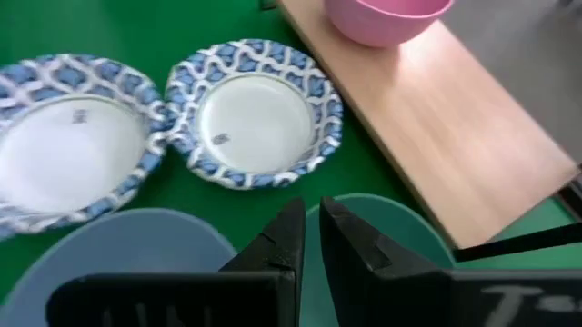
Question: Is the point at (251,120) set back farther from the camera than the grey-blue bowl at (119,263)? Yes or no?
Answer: yes

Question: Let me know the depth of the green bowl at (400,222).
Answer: Close to 0.248 metres.

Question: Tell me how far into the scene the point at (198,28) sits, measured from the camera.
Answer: Its depth is about 0.382 metres.

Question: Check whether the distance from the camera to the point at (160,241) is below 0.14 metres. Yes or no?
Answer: no

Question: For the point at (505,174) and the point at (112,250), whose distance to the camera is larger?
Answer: Looks like the point at (505,174).

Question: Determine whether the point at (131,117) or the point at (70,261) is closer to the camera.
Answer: Looks like the point at (70,261).

